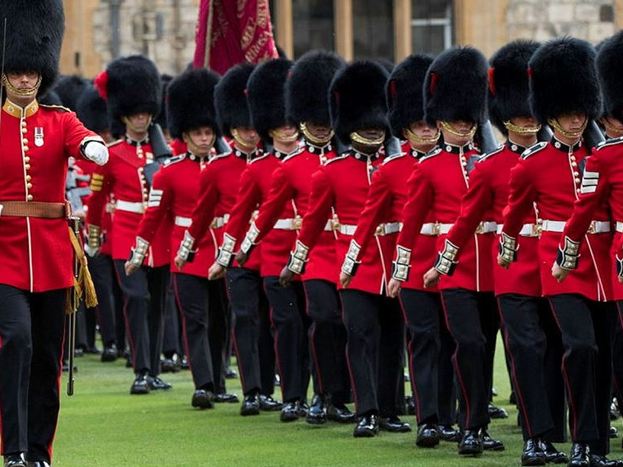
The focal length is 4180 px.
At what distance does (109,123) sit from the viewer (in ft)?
80.9

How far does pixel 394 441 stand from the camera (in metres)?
17.3

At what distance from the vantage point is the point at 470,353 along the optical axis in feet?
53.5

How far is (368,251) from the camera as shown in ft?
57.7

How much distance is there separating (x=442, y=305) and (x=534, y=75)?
1.25 meters

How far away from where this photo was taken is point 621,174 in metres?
14.9

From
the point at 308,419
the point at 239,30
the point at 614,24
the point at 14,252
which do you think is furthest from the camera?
the point at 614,24

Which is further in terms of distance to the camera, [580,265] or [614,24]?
[614,24]

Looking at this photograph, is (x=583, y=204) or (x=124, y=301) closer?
(x=583, y=204)

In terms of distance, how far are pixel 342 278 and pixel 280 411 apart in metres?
1.95

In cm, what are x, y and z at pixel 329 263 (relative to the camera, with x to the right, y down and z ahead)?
(8, 13, 1821)

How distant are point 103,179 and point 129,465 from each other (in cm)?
590

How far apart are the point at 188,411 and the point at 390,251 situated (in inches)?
96.6

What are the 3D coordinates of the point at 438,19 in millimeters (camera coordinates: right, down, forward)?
(1259, -2131, 41576)

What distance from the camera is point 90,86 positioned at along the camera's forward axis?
26.9 metres

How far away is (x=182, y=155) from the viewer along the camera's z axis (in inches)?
821

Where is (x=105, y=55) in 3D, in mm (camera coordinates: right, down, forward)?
(-1973, -1710, 40025)

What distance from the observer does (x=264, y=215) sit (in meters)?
18.5

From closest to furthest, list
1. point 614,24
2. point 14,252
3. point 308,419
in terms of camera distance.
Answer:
point 14,252
point 308,419
point 614,24

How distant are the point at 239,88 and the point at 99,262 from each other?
13.2 feet

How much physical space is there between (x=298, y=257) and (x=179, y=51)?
21.7m

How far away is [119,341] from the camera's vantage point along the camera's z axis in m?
24.8
